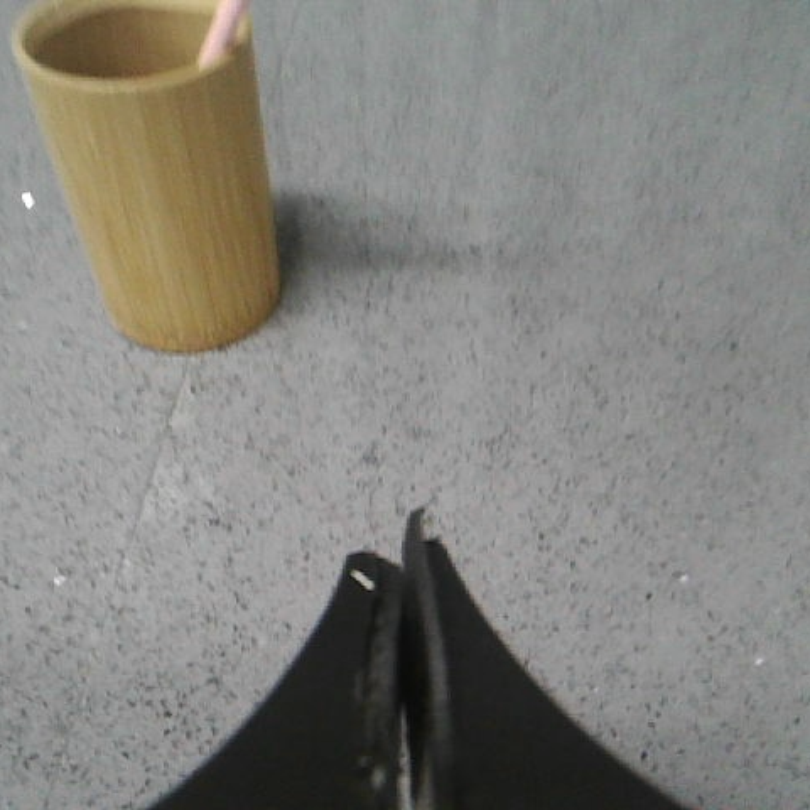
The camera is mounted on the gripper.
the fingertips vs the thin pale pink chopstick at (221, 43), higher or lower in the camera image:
lower
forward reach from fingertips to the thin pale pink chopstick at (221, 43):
204 mm
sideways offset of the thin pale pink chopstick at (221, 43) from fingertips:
58 mm to the left
